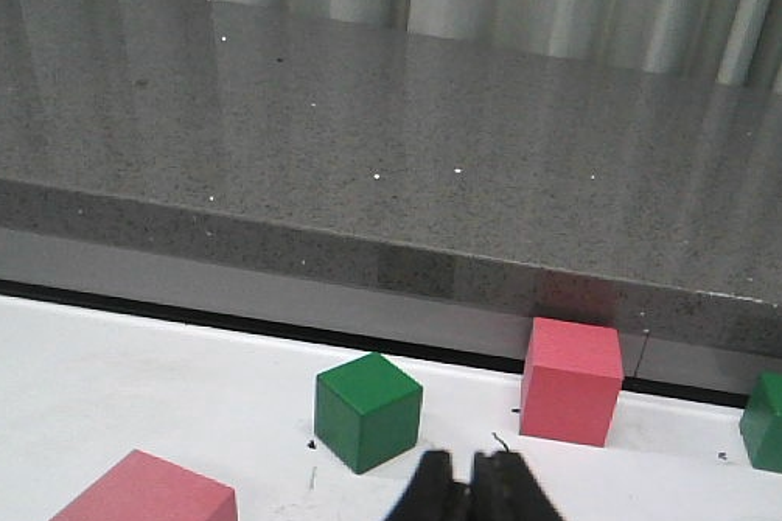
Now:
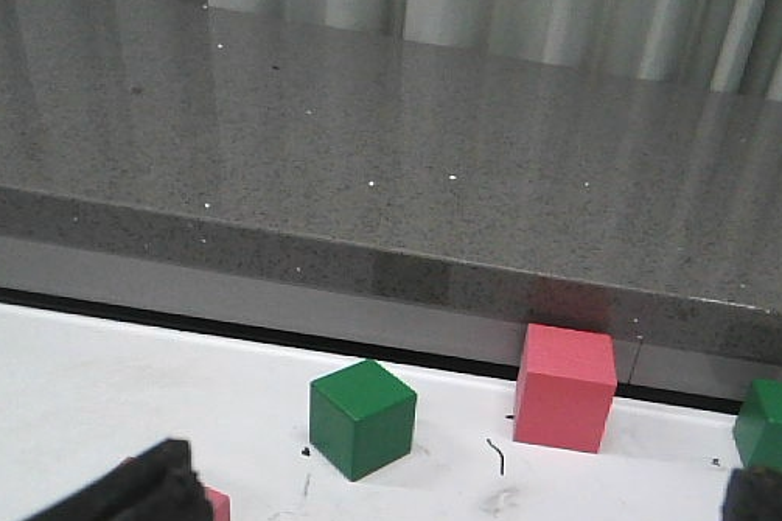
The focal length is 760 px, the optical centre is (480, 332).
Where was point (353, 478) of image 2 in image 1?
[359, 471]
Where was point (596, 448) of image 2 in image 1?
[602, 442]
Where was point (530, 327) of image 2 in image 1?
[536, 320]
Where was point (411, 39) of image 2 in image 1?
[415, 32]
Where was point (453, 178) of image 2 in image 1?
[458, 171]
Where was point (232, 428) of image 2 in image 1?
[237, 421]
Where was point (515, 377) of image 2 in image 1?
[521, 370]
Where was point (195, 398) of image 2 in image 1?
[200, 391]
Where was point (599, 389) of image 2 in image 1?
[605, 383]
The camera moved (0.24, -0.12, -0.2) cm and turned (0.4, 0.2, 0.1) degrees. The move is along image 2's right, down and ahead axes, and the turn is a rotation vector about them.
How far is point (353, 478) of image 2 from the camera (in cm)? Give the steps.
In image 1: (359, 471)
Lens distortion: small
Corrected for the turn = (359, 471) rotated by (-0.4, -0.2, -0.1) degrees = (356, 477)
Parallax in x = 356 − 353 = 3 px, too small to triangulate
Depth by eye ≈ 46.7 cm
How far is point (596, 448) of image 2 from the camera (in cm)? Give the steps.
In image 1: (602, 442)
Lens distortion: small
Corrected for the turn = (602, 442) rotated by (-0.4, -0.2, -0.1) degrees = (600, 447)
Parallax in x = 600 − 596 = 4 px, too small to triangulate
Depth by eye ≈ 51.8 cm
